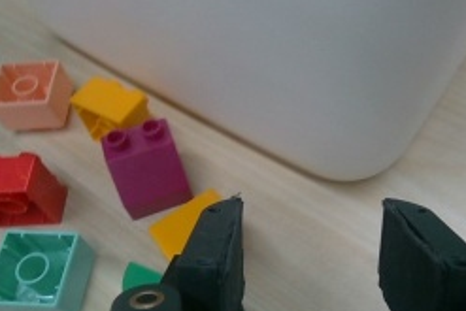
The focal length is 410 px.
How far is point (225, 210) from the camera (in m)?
0.093
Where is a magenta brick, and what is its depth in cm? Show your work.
Pixel: (146, 164)
Opposite edges: (132, 128), (160, 211)
Size in pixels = sqrt((160 - 132)^2 + (211 - 128)^2) = 88 px
Physical size ≈ 4.0 cm
Distance from the camera = focal length * physical size / size in pixels = 410 * 4.0 / 88 = 18.6 cm
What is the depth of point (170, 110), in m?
0.233
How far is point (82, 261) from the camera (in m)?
0.173
